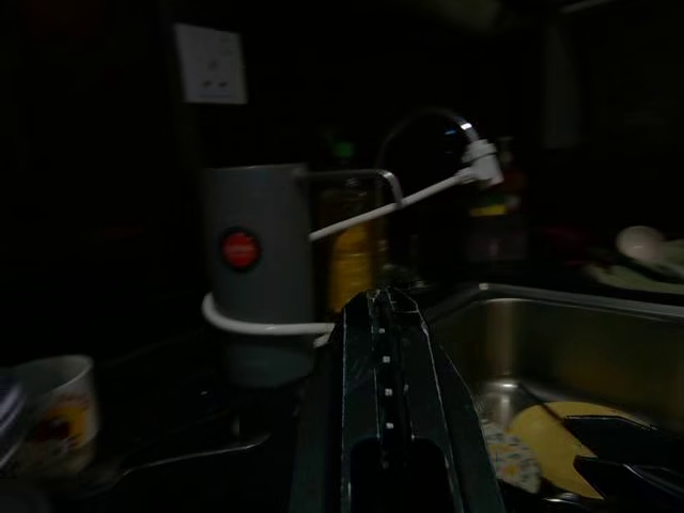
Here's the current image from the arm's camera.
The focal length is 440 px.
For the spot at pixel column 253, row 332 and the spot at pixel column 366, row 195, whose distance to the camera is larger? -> the spot at pixel column 366, row 195
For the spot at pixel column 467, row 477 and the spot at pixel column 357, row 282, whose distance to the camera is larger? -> the spot at pixel column 357, row 282
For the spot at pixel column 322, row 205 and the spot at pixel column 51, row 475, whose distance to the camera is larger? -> the spot at pixel column 322, row 205
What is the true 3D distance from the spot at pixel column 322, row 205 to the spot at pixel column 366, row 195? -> about 60mm
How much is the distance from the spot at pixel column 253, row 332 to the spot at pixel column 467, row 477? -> about 414mm
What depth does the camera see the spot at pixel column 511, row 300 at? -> about 794mm
